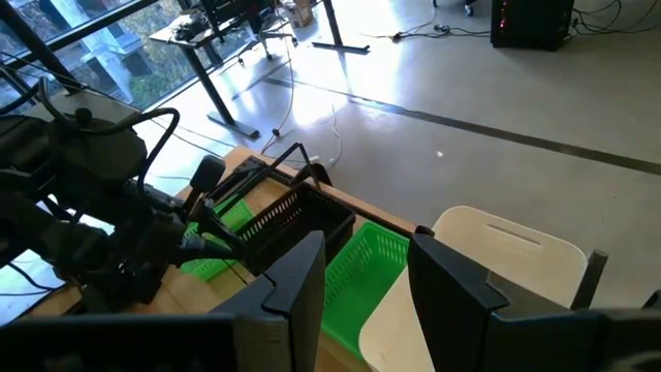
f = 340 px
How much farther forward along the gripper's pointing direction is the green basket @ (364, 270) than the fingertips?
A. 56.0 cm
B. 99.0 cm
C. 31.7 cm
C
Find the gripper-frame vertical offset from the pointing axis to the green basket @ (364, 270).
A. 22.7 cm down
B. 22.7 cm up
A
